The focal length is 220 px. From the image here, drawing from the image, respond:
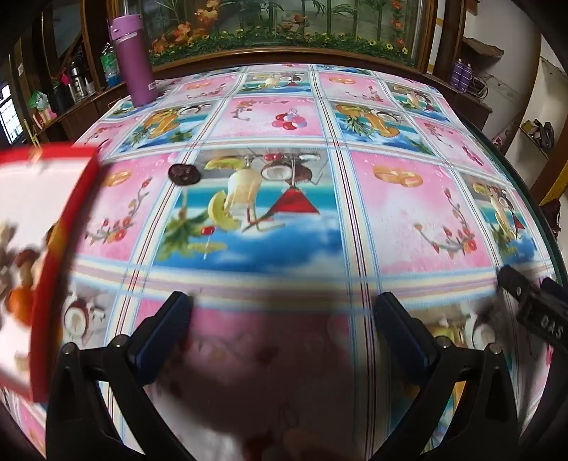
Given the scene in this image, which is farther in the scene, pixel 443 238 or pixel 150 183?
pixel 150 183

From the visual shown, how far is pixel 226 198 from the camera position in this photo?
15.6cm

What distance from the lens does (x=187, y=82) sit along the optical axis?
375 millimetres

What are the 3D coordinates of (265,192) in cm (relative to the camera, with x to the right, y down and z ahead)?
(-1.2, -3.0, 15.9)

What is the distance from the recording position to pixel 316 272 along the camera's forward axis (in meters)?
0.122

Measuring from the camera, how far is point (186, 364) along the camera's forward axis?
0.295ft

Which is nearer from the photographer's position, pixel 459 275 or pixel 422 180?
pixel 459 275

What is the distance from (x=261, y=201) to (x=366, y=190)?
83mm

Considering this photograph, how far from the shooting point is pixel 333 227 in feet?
0.462

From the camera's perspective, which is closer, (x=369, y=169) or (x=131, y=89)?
(x=369, y=169)

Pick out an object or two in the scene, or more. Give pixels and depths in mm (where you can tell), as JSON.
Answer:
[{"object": "small dark round fruit", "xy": [184, 174], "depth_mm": 157}, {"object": "red-rimmed white tray", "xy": [37, 204]}, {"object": "purple bottle", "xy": [132, 60]}]

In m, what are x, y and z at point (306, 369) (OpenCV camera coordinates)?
(0.012, 0.066, 0.091)

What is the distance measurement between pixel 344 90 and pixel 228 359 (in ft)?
1.353

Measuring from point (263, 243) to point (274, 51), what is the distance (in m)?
1.151

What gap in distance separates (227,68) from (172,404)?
579 millimetres

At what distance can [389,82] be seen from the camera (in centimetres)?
34.5

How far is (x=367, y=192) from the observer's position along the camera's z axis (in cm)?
16.1

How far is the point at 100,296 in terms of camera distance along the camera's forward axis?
10.7cm
